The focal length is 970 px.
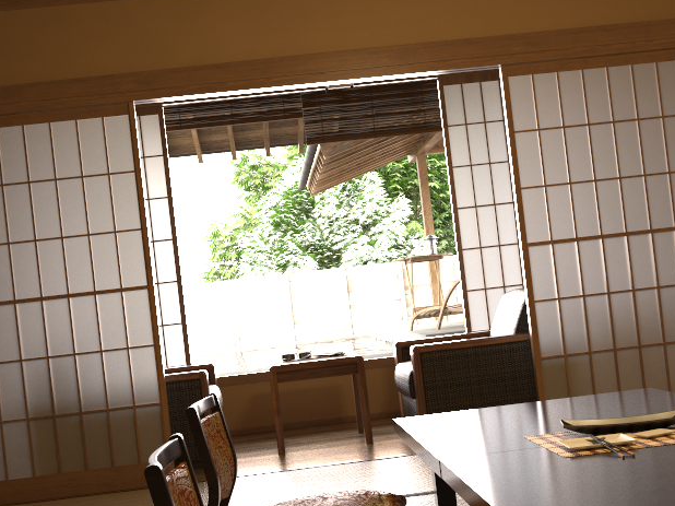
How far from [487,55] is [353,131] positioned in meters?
1.84

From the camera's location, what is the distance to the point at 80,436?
301 inches

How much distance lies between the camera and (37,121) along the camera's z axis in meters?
4.90

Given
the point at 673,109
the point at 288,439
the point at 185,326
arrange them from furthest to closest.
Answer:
the point at 673,109 > the point at 185,326 > the point at 288,439

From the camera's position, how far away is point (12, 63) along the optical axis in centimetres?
488

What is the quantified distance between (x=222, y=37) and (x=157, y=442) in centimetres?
378

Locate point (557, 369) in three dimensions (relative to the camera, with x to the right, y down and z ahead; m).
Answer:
(1.76, 0.94, 7.72)

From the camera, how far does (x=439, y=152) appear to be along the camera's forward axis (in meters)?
11.4

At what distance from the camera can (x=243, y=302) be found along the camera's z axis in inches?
497

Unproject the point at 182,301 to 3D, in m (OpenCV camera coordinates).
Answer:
(-1.05, 0.33, 6.53)

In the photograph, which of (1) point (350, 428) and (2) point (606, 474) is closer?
(2) point (606, 474)

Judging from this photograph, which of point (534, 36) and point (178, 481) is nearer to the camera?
point (178, 481)

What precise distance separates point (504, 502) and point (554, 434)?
85 cm

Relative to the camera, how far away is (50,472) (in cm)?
765

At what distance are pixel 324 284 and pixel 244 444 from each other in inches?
266

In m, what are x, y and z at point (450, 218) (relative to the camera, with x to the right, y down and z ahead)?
(2.32, -0.71, 19.96)

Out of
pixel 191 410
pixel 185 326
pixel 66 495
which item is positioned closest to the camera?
pixel 191 410

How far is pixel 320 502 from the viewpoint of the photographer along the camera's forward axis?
3.18m

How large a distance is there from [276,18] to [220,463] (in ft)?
8.54

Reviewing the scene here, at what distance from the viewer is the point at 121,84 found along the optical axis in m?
4.89

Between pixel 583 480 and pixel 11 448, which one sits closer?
pixel 583 480

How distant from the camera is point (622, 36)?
5.09 m

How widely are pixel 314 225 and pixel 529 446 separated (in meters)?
15.4
